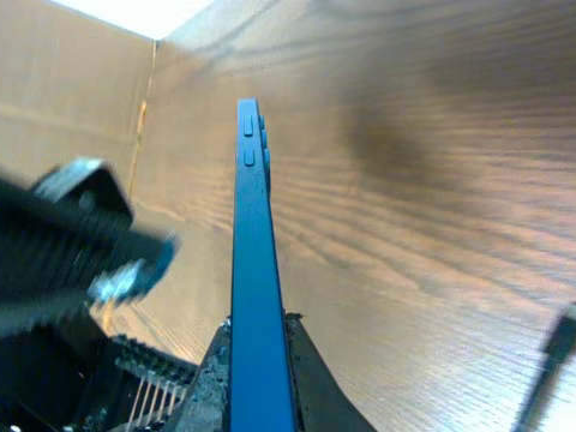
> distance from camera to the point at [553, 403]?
0.209 metres
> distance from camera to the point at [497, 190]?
0.244 metres
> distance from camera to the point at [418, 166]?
0.286 metres
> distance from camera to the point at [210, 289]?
0.487 metres
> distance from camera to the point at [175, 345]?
0.543 metres
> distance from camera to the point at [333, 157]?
0.352 metres
